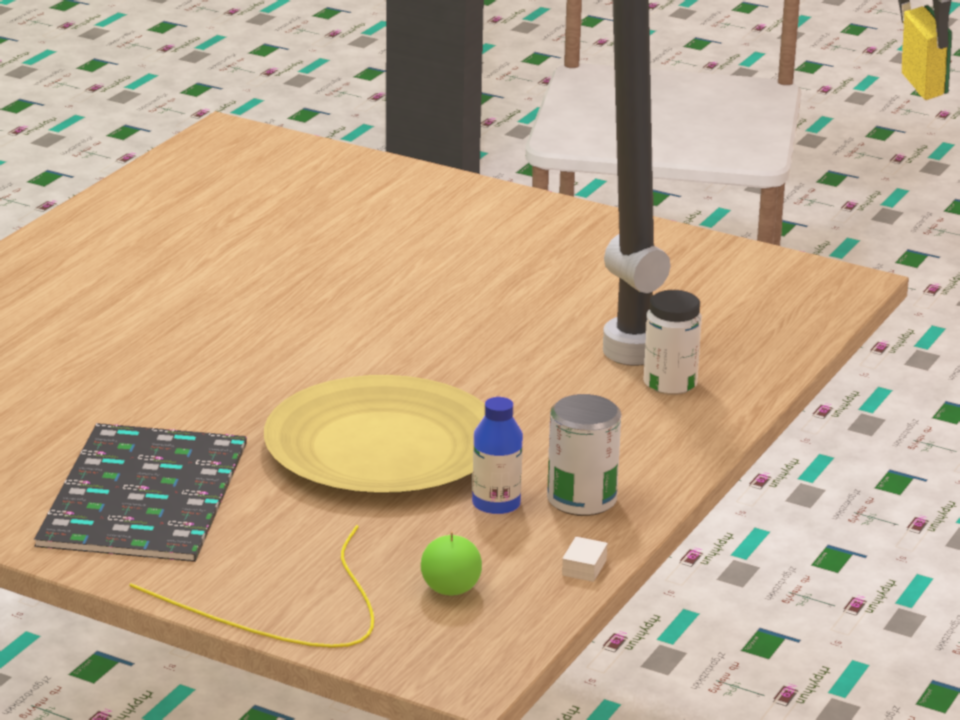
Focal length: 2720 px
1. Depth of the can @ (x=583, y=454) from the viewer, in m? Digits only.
2.81
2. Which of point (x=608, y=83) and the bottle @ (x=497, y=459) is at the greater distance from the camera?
point (x=608, y=83)
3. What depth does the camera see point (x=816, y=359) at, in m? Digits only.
3.18
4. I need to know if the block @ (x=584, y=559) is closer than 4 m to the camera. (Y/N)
Y.
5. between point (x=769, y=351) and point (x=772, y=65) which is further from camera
point (x=772, y=65)
